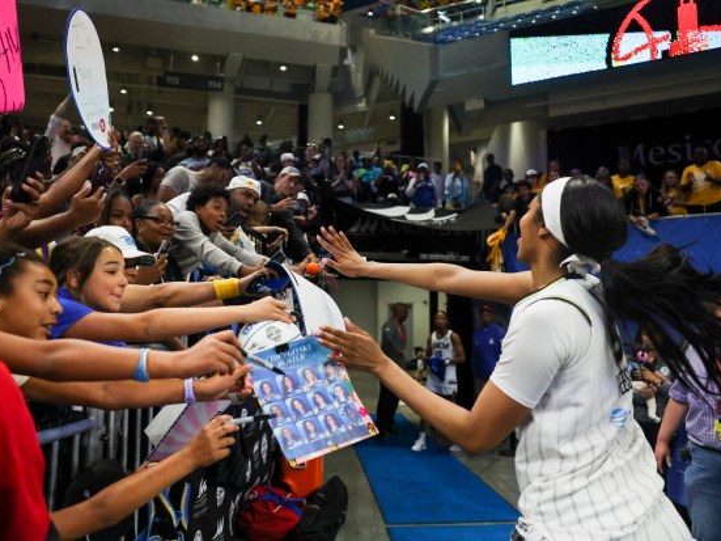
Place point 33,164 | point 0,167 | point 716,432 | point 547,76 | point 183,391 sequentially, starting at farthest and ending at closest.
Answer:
1. point 547,76
2. point 0,167
3. point 716,432
4. point 33,164
5. point 183,391

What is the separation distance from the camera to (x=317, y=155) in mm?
14931

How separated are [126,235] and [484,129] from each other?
2110cm

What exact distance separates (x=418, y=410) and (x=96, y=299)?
1.39 meters

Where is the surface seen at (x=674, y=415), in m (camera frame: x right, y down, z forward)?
(1.84, 0.85, 3.92)

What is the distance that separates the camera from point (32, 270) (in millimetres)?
1957

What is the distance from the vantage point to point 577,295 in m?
1.83

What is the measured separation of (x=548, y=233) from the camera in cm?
196

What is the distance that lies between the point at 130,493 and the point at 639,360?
501cm

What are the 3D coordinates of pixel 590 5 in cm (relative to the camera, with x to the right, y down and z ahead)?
(555, -637, 1613)

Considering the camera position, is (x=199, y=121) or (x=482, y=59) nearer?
(x=482, y=59)

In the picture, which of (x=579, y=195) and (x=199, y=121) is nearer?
(x=579, y=195)

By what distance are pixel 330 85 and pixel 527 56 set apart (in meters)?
9.49

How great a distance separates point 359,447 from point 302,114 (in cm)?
1881

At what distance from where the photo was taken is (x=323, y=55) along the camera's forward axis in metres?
21.8

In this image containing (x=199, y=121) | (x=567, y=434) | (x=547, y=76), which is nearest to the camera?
(x=567, y=434)

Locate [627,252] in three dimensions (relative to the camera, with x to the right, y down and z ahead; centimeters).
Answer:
(288, -20, 723)

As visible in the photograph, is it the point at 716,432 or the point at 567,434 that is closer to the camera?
the point at 567,434

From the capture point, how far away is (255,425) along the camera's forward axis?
4.86 meters

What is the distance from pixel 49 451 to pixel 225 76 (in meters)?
22.0

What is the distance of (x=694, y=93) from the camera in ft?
55.0

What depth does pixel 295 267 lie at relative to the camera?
352cm

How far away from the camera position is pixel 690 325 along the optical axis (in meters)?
1.88
